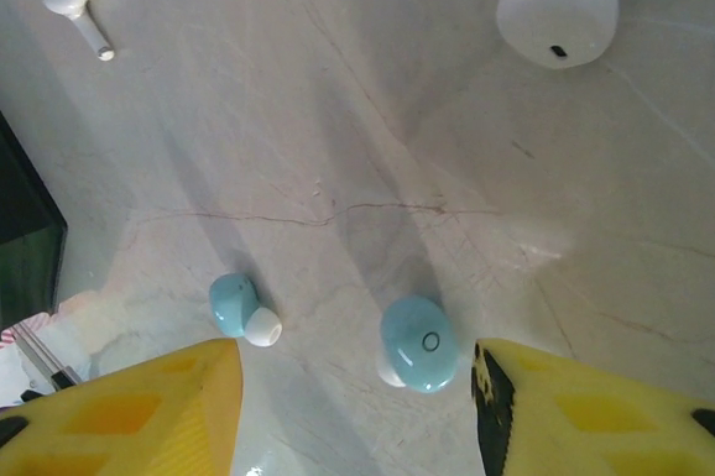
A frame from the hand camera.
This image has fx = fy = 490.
Compare the depth of the pale blue round plastic earbud seen at (418,343) and the small white stemmed earbud seen at (72,0); which is closer to the camera?
[1] the small white stemmed earbud [2] the pale blue round plastic earbud

2

open gripper how much for the pale blue round plastic earbud seen at (418,343) in m?

0.016 meters.

Estimate the real-world distance between the pale marbled counter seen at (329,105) and the small white stemmed earbud seen at (72,0).
[1] 0.116 meters [2] 0.079 meters [3] 0.249 meters [4] 0.170 meters

1

Say the depth of the pale marbled counter.
[1] 0.420 meters [2] 0.114 meters [3] 0.218 meters [4] 0.807 meters

2

